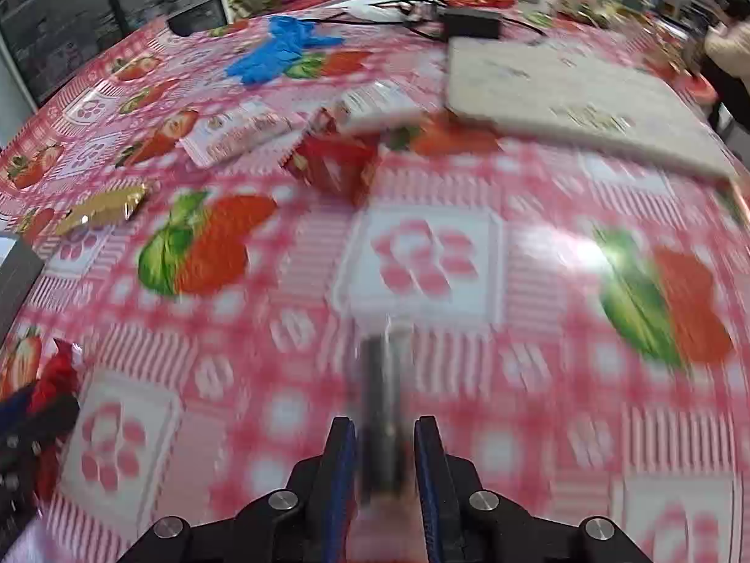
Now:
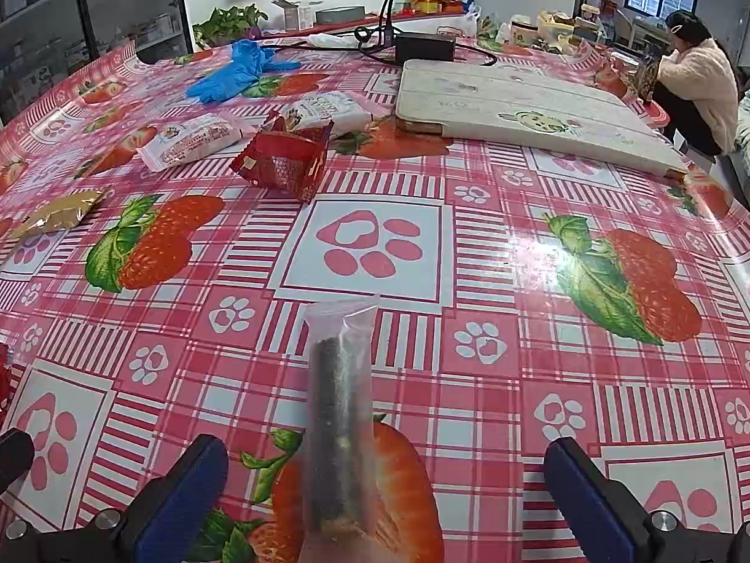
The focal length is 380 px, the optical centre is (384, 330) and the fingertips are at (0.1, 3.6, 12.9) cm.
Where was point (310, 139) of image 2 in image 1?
[362, 144]
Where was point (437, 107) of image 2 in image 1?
[488, 98]
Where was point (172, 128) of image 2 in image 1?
[216, 117]
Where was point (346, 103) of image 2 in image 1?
[395, 95]
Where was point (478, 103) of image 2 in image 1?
[530, 93]
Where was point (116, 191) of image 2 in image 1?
[162, 184]
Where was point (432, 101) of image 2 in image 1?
[482, 89]
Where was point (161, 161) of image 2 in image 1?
[206, 154]
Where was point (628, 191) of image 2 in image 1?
[676, 199]
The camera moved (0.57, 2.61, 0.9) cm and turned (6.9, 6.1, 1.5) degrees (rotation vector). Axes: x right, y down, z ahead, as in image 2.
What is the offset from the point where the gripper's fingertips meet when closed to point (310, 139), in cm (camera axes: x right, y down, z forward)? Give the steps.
In image 1: (362, 144)
Lens distortion: too large to triangulate
Depth by eye ≈ 18.0 cm
Right of the camera ≈ -3.9 cm
Down from the camera ≈ -10.1 cm
From the fingertips = (right, down, depth) - fingertips = (-3.9, -10.1, 18.0) - (0.1, 3.6, 12.9) = (-4.0, -13.7, 5.1) cm
Between the fingers? no
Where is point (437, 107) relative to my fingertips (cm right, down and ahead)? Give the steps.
In image 1: (488, 98)
Lens distortion: too large to triangulate
Depth by eye ≈ 24.3 cm
Right of the camera ≈ 3.9 cm
Down from the camera ≈ -16.4 cm
From the fingertips = (right, down, depth) - fingertips = (3.9, -16.4, 24.3) - (0.1, 3.6, 12.9) = (3.8, -20.0, 11.4) cm
Between the fingers? no
